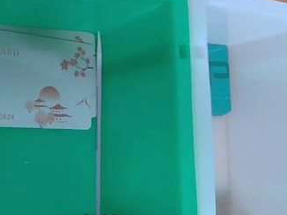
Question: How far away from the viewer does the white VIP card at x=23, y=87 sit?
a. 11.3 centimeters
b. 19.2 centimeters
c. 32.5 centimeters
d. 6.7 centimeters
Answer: b

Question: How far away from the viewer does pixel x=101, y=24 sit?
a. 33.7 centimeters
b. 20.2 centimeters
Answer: b

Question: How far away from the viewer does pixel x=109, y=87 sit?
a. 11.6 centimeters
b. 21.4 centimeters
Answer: b

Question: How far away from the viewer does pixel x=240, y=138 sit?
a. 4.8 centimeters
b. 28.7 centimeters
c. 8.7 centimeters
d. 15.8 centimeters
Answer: b

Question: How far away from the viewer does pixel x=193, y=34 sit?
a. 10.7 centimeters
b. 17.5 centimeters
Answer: b

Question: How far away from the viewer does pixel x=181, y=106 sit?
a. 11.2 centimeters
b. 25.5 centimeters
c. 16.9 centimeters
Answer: c

